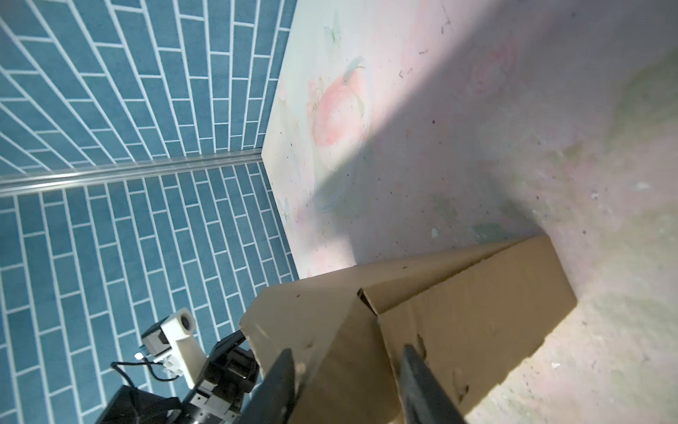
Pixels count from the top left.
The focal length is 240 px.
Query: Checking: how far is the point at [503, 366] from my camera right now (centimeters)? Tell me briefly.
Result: Around 12.8 centimetres.
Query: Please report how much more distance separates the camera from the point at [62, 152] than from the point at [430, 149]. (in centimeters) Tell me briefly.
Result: Roughly 31.9 centimetres.
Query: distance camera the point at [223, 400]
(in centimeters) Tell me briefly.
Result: Looks like 28.8 centimetres.
